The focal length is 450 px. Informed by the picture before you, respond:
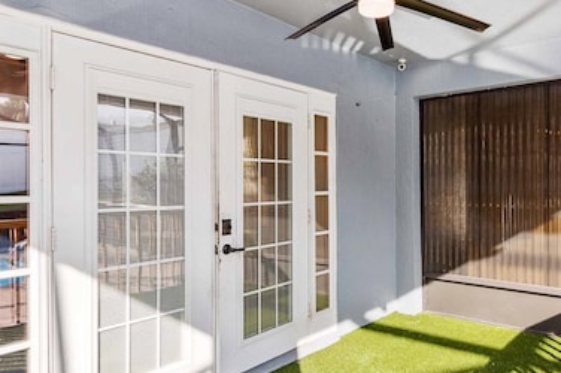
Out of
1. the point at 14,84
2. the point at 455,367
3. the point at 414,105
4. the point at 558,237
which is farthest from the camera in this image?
the point at 414,105

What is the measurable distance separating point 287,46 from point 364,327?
274cm

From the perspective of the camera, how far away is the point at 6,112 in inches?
97.2

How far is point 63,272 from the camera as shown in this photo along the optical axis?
257 cm

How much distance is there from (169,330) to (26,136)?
4.60 ft

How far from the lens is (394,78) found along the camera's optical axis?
4915 mm

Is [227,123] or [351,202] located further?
[351,202]

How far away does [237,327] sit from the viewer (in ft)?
10.9

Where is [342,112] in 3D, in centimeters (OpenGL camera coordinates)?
(61, 70, -428)

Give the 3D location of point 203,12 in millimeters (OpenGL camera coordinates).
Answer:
(-494, 1171, -3225)

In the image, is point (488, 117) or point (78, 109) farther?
point (488, 117)

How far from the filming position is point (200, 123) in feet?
10.5

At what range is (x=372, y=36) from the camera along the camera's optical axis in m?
3.94

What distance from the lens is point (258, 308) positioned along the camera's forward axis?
352cm

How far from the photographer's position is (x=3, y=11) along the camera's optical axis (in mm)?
2431

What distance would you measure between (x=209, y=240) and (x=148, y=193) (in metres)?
0.54

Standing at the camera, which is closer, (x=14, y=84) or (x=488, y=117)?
(x=14, y=84)

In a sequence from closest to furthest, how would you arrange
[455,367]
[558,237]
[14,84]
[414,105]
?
[14,84] < [455,367] < [558,237] < [414,105]

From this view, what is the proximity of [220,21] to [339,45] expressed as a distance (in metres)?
1.33

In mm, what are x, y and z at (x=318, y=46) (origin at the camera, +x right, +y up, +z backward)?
(360, 1230, -4043)

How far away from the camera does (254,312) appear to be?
3488 mm

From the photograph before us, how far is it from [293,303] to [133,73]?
6.94 ft

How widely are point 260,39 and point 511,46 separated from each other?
2352 millimetres
